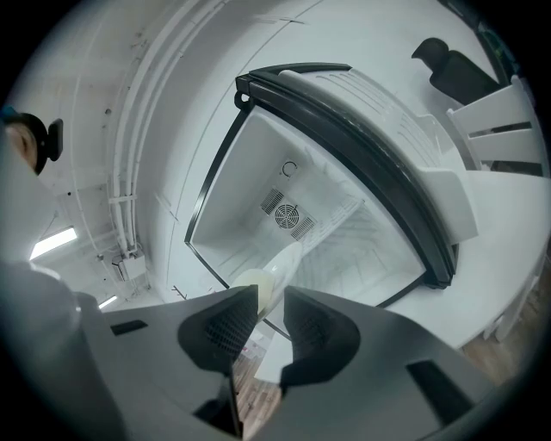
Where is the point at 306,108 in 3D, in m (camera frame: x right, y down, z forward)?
(0.041, -0.132, 0.122)

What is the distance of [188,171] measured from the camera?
45.33 inches

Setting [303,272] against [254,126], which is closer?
[254,126]

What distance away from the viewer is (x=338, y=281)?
34.1 centimetres

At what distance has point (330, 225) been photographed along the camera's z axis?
0.812 feet

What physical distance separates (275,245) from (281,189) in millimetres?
205

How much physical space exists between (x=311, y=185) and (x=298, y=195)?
0.167 ft

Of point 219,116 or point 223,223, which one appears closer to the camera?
point 223,223

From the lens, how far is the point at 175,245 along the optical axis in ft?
5.315

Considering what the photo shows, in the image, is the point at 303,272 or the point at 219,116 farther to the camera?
the point at 219,116

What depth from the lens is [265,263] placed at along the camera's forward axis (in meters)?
0.458

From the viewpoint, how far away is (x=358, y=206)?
19.6 centimetres

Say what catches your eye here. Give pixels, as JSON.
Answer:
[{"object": "plate", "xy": [274, 274]}]

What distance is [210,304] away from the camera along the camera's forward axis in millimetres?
66

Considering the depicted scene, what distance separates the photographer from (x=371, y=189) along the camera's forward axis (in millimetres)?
149

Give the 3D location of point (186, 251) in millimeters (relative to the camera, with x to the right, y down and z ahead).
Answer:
(-1157, 405, 1540)

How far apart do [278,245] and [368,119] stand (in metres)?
0.427

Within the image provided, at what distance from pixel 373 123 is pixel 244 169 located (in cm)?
25.4
